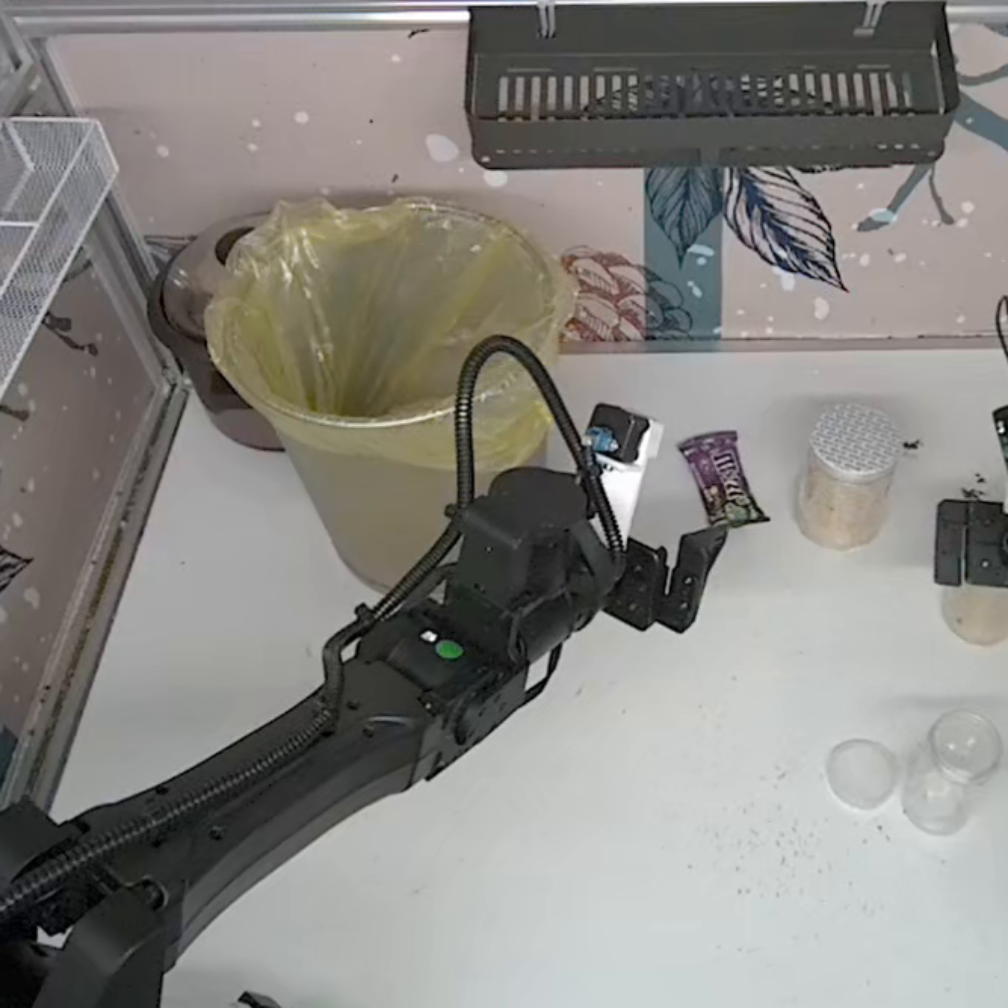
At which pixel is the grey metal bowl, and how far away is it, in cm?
(179, 298), 105.3 cm
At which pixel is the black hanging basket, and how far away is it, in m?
(596, 94), 1.084 m
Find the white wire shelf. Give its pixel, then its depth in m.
(6, 204), 0.921 m
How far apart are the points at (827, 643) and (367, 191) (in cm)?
64.5
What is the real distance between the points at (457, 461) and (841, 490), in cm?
51.9
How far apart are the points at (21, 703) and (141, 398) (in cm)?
37.6
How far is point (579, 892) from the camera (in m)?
0.866
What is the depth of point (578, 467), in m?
0.691
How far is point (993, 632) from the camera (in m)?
0.996
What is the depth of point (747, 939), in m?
0.839
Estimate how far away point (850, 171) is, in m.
1.131
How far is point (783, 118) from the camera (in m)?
1.067
